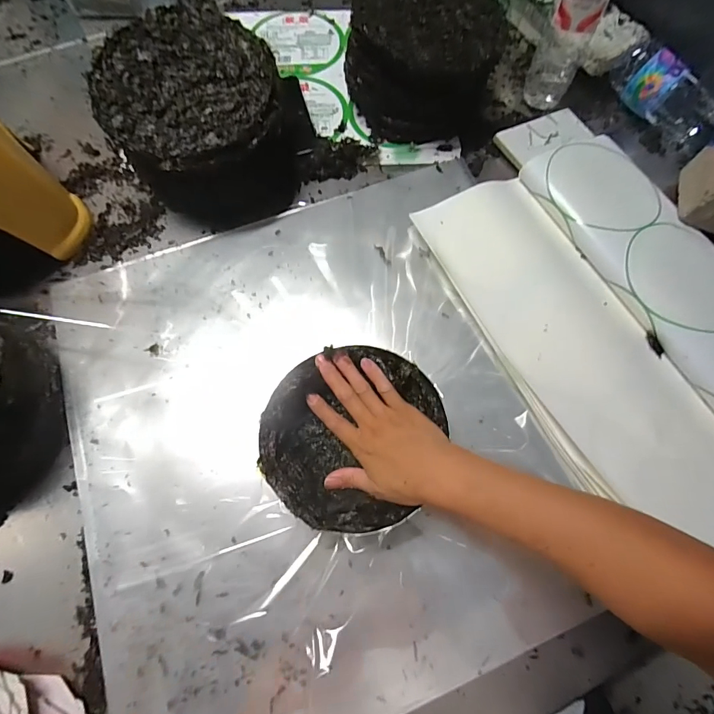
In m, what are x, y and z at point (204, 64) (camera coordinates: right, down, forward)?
(-0.178, -0.343, 0.486)

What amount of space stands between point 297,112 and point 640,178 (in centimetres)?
49.7

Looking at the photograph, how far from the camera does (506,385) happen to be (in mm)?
460

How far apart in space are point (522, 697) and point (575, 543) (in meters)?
0.198

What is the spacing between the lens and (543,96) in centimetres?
63.3

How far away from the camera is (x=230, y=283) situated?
0.520 m

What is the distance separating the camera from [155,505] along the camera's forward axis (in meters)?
0.426

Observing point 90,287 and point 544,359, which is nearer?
point 544,359

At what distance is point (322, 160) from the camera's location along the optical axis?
1.886 feet

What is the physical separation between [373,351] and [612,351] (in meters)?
0.286

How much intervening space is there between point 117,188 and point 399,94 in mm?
416

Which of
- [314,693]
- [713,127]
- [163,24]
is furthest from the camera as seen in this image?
[713,127]

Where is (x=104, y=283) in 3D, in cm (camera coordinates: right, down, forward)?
(-32.1, -9.3, 52.4)

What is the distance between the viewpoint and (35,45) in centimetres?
69.7

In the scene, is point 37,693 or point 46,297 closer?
point 37,693

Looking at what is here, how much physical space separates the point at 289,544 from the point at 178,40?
58.9 centimetres

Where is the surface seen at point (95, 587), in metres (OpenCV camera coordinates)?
(-0.257, 0.228, 0.399)

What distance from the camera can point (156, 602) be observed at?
391mm

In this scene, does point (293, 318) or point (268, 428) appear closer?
point (268, 428)

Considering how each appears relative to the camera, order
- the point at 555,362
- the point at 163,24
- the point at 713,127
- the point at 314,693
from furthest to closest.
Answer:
the point at 713,127 > the point at 163,24 > the point at 555,362 > the point at 314,693

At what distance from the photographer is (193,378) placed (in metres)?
0.476

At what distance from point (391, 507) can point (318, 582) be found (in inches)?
4.37

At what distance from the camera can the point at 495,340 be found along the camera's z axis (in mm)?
465
